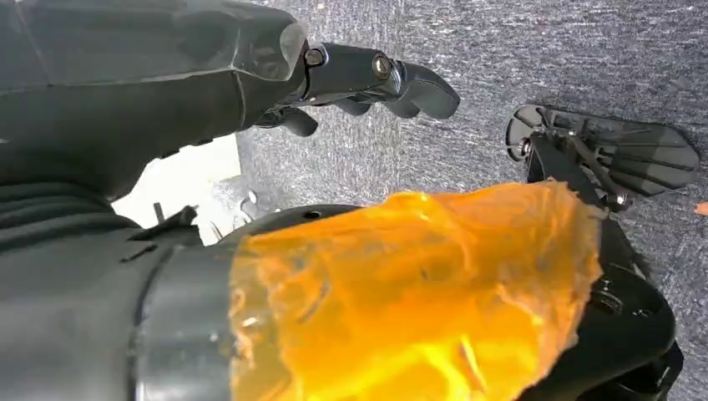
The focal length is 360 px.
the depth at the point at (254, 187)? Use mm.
1479 millimeters
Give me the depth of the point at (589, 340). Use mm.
169 millimeters
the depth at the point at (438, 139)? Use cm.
77.1 centimeters
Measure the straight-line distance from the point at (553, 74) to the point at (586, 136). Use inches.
4.6 inches
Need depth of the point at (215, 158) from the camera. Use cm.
147.4 centimeters
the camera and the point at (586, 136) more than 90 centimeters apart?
No
